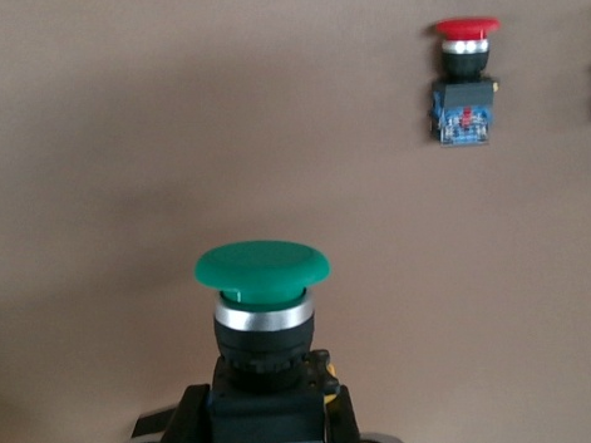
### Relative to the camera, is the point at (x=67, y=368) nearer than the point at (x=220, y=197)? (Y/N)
N

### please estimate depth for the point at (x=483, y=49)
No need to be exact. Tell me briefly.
Somewhere near 0.30 m.

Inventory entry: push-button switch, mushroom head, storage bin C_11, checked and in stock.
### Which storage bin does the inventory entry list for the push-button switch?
Bin C_11

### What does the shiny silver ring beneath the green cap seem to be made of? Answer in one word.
Metal

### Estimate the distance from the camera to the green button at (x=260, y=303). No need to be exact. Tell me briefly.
Close to 0.13 m.

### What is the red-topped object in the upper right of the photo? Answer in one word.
Button

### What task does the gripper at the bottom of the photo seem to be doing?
Holding a push button

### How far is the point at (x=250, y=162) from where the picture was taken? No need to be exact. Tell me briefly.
0.35 m, roughly.

